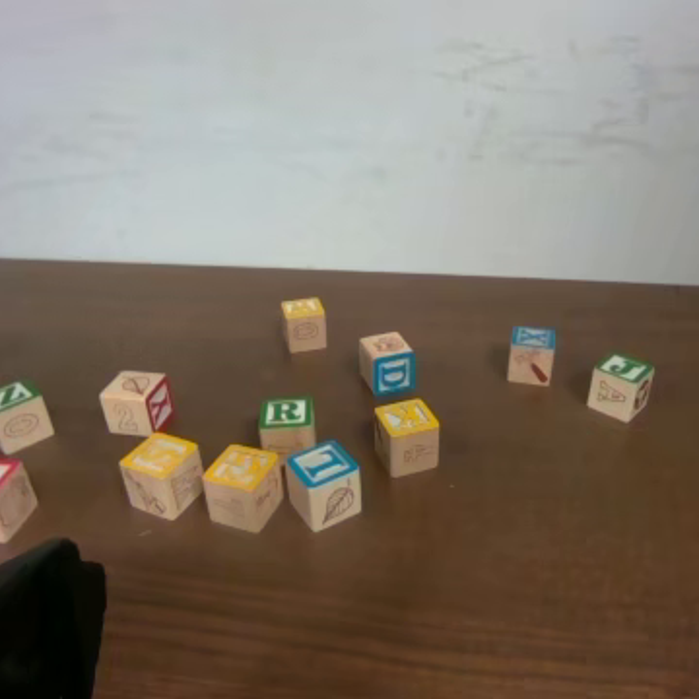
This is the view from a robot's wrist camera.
In the real world, how wide is the wooden letter block seen at (x=160, y=466)?
44 millimeters wide.
